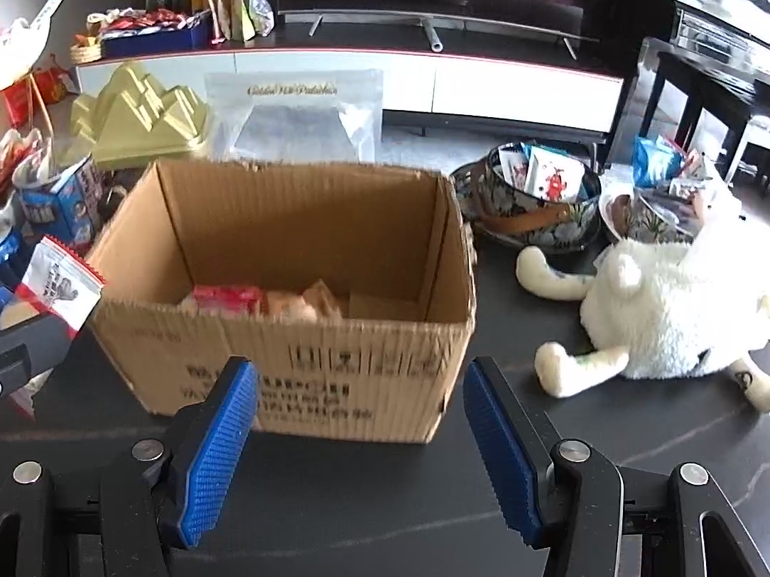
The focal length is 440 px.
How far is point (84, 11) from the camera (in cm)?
239.4
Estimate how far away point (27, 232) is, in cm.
36.0
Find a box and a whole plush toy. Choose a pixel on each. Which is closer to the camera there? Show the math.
Box: at (383, 233), depth ~ 35.8 cm
Whole plush toy: at (663, 310), depth ~ 30.3 cm
Compare the depths: 30.3 < 35.8
Closer: whole plush toy
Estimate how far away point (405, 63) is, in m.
1.269
